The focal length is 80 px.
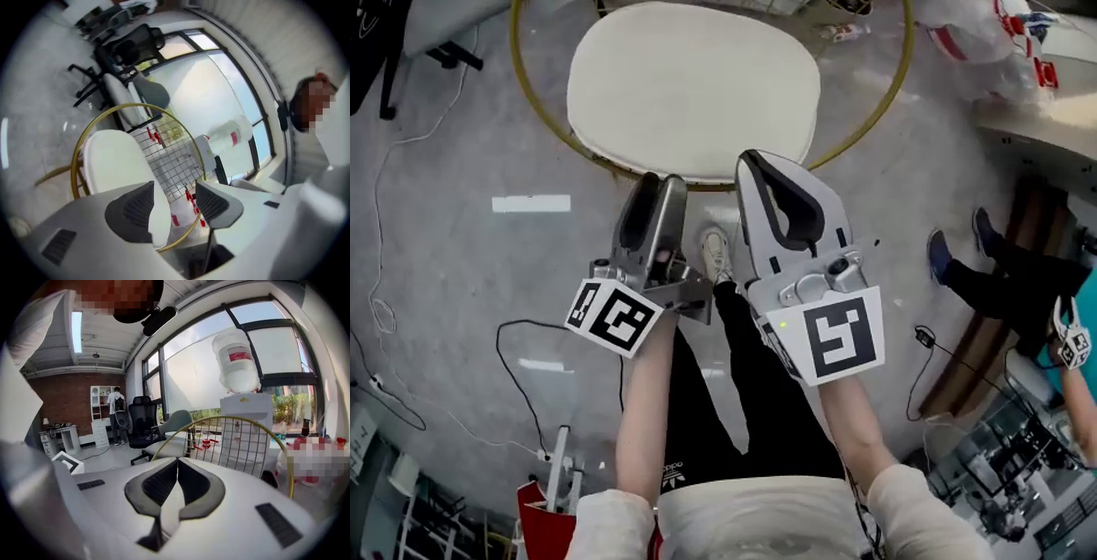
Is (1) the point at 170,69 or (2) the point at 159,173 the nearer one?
(2) the point at 159,173

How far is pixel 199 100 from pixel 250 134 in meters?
0.933

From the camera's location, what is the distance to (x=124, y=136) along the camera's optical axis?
0.295 meters

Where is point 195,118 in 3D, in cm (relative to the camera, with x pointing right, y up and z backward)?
(33.6, 34.7, -126.5)

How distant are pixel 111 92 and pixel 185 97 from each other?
3.637 feet

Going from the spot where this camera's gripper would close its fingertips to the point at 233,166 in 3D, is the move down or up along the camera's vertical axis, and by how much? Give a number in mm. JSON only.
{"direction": "down", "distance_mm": 412}

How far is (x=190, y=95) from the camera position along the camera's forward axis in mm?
1249

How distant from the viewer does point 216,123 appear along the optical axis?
1241 mm

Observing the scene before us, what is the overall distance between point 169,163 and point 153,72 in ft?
5.321

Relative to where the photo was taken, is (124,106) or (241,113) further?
(241,113)

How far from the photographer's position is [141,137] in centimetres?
62.7

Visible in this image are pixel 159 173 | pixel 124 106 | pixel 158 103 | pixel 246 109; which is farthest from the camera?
pixel 246 109

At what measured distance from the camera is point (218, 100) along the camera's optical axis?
1215 mm

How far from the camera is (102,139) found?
19.4 cm

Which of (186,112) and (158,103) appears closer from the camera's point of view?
(158,103)

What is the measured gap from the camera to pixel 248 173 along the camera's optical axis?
1204 millimetres

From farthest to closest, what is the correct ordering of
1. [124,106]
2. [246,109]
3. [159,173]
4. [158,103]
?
[246,109] > [158,103] > [159,173] > [124,106]

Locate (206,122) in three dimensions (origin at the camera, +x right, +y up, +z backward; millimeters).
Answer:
(514, 288, -1254)

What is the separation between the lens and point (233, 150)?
1235 millimetres

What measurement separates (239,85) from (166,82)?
4.536 feet

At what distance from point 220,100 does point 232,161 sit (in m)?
1.074

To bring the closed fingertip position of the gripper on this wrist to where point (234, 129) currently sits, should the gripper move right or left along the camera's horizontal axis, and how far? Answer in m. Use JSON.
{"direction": "right", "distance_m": 0.491}

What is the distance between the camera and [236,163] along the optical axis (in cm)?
124.8

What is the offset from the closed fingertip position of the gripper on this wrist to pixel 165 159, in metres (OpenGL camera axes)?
(-0.075, -0.090, -0.489)

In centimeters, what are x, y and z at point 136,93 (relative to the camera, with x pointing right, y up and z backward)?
(-58.4, 71.5, -110.4)

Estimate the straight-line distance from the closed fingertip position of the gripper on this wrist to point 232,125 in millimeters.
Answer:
719

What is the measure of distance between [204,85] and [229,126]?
102.1 cm
